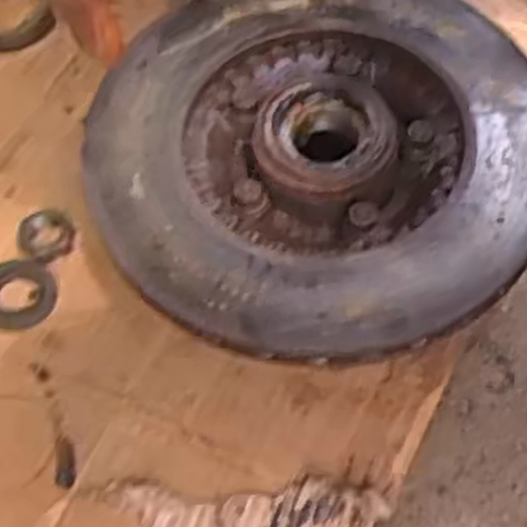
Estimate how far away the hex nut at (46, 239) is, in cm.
52.6
